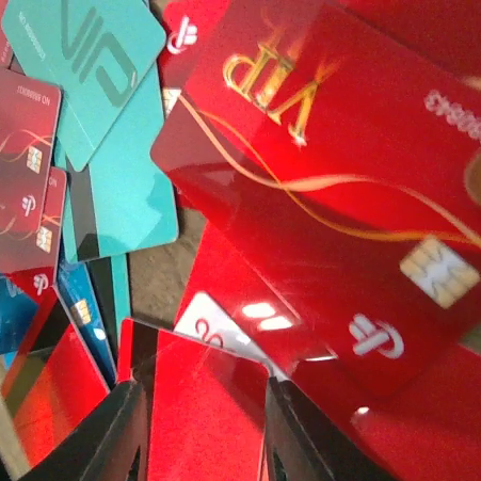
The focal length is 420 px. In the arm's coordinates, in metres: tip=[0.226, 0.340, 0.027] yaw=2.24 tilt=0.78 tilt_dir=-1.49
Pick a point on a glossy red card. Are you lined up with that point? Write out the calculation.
Glossy red card: at (455, 434)
Where the gripper would land if lowered straight down: (239, 390)
Gap right in the picture ≈ 0.047 m
Gap up in the picture ≈ 0.003 m
Picture right, in the arm's axes = (cos(yaw), sin(yaw)) = (cos(2.24), sin(2.24)) = (-0.620, 0.784)
Picture up, in the arm's axes = (-sin(yaw), cos(yaw)) = (-0.784, -0.620)
Move = gap right · picture right + gap up · picture up = 0.047 · (-0.620, 0.784) + 0.003 · (-0.784, -0.620) = (-0.031, 0.035) m
Goal = tip + move = (0.226, 0.340) + (-0.031, 0.035) = (0.195, 0.375) m
Length of the move = √((-0.031)² + 0.035²) = 0.047 m
Lined up (within 0.02 m)? 0.047 ≥ 0.02, so no
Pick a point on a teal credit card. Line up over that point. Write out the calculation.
Teal credit card: at (96, 48)
Where the gripper would land if lowered straight down: (239, 390)
Gap right in the picture ≈ -0.054 m
Gap up in the picture ≈ 0.100 m
Picture right, in the arm's axes = (cos(yaw), sin(yaw)) = (cos(2.24), sin(2.24)) = (-0.620, 0.784)
Picture up, in the arm's axes = (-sin(yaw), cos(yaw)) = (-0.784, -0.620)
Move = gap right · picture right + gap up · picture up = -0.054 · (-0.620, 0.784) + 0.100 · (-0.784, -0.620) = (-0.045, -0.104) m
Goal = tip + move = (0.226, 0.340) + (-0.045, -0.104) = (0.181, 0.236) m
Length of the move = √((-0.045)² + (-0.104)²) = 0.113 m
Lined up before the move (within 0.02 m)? 0.113 ≥ 0.02, so no
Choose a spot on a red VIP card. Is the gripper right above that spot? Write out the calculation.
Red VIP card: at (368, 223)
Where the gripper would land if lowered straight down: (239, 390)
Gap right in the picture ≈ 0.031 m
Gap up in the picture ≈ 0.042 m
Picture right, in the arm's axes = (cos(yaw), sin(yaw)) = (cos(2.24), sin(2.24)) = (-0.620, 0.784)
Picture up, in the arm's axes = (-sin(yaw), cos(yaw)) = (-0.784, -0.620)
Move = gap right · picture right + gap up · picture up = 0.031 · (-0.620, 0.784) + 0.042 · (-0.784, -0.620) = (-0.052, -0.002) m
Goal = tip + move = (0.226, 0.340) + (-0.052, -0.002) = (0.174, 0.338) m
Length of the move = √((-0.052)² + (-0.002)²) = 0.052 m
Lined up (within 0.02 m)? 0.052 ≥ 0.02, so no
